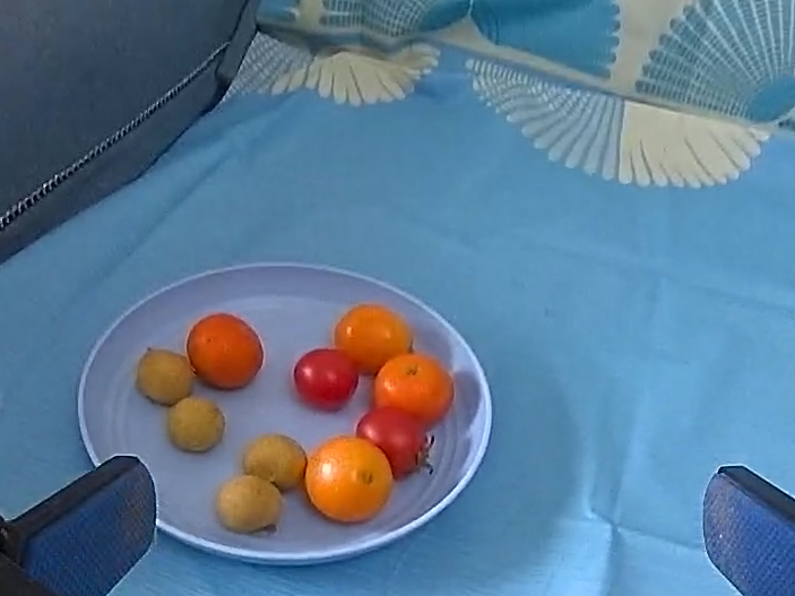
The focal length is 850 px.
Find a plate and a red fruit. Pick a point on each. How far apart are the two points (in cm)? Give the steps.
Plate: pixel (292, 304), depth: about 45.4 cm
Red fruit: pixel (386, 428), depth: about 37.4 cm
Gap in the image plane: about 7.6 cm
Depth gap = 45.4 - 37.4 = 8.0 cm
Straight-line distance = sqrt(gap in the image plane^2 + depth gap^2) = sqrt(7.6^2 + 8.0^2) = 11.0 cm
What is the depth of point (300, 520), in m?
0.348
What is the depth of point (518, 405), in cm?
43.0
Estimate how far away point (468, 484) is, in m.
0.382
